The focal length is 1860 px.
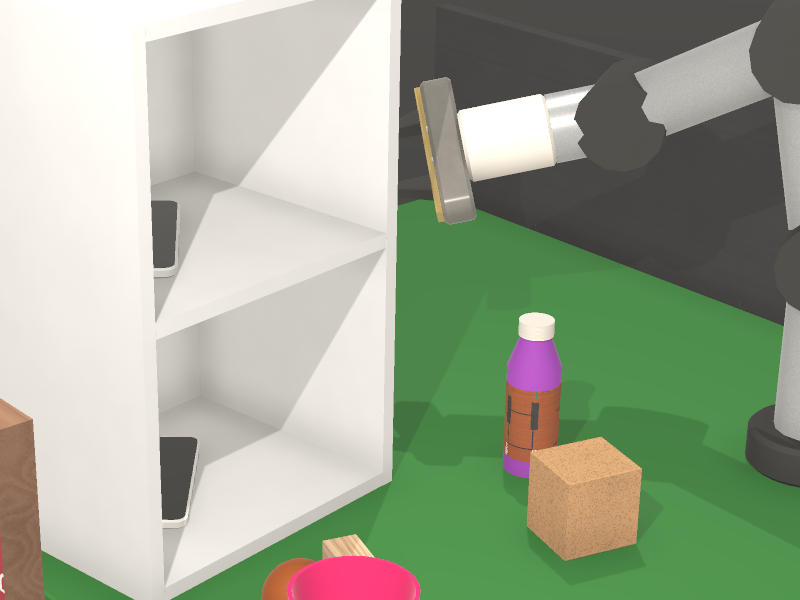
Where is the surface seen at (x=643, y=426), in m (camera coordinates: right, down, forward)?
(0.220, 0.114, 1.684)

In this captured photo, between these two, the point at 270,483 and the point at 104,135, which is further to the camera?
the point at 270,483

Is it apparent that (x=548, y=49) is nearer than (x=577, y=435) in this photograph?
No

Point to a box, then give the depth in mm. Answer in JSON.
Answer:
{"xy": [583, 498], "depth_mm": 1447}

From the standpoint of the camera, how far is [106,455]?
137.0 cm

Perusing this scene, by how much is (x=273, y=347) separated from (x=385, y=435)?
0.439 ft

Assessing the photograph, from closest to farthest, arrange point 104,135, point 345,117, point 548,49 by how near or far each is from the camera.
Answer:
point 104,135
point 345,117
point 548,49

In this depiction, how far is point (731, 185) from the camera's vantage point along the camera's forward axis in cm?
190.7

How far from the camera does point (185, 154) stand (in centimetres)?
160.0

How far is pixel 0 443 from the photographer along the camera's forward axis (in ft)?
2.66

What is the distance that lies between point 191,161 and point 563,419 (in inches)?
16.11

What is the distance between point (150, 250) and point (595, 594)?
43.3 centimetres

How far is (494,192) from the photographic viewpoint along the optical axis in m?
2.18

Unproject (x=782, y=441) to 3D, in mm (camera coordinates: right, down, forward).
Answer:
(325, 120, 1584)

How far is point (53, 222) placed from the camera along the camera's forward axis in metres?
1.33

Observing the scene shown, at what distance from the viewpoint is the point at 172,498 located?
4.928 ft

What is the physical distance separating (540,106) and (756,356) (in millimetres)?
385

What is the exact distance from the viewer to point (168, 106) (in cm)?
156.9
